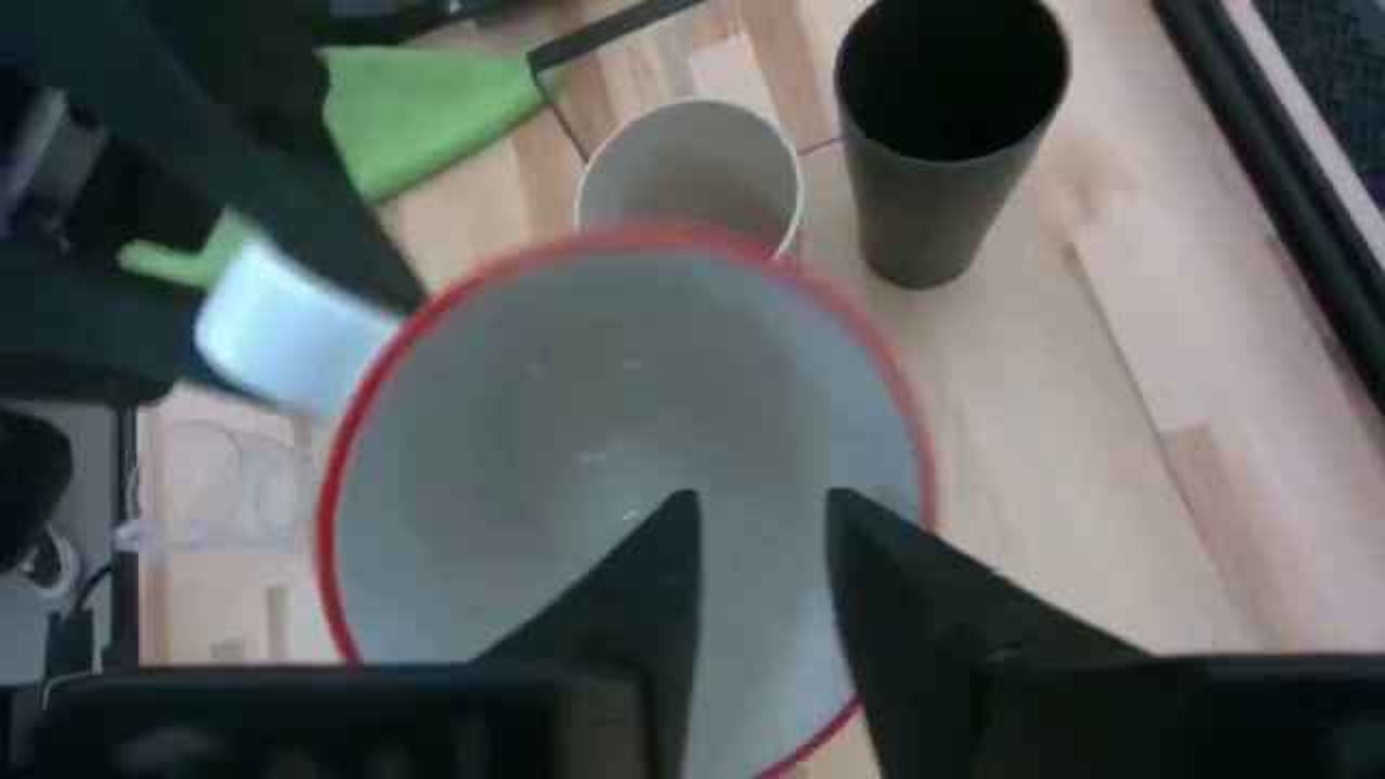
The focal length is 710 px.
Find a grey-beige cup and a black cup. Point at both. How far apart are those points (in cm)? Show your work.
Grey-beige cup: at (695, 174), depth ≈ 29.2 cm
Black cup: at (944, 128), depth ≈ 30.9 cm
Offset across the image ≈ 11.3 cm
Depth offset = 30.9 - 29.2 = 1.7 cm
Total distance = √(offset across the image² + depth offset²) = √(11.3² + 1.7²) = 11.4 cm
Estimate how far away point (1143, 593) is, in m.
0.323
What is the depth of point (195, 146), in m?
0.106
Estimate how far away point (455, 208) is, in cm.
48.4
